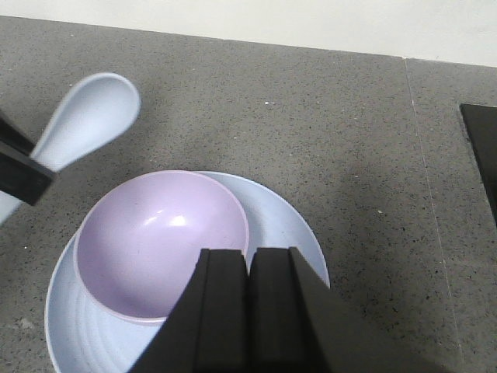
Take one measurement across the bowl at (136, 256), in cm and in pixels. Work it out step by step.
Physical span: about 13.2 cm
Edges: (89, 295), (222, 185)
Span in pixels = sqrt((222 - 89)^2 + (295 - 185)^2) = 173 px
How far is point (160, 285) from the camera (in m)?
0.322
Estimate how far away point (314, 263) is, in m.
0.328
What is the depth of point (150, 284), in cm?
32.2
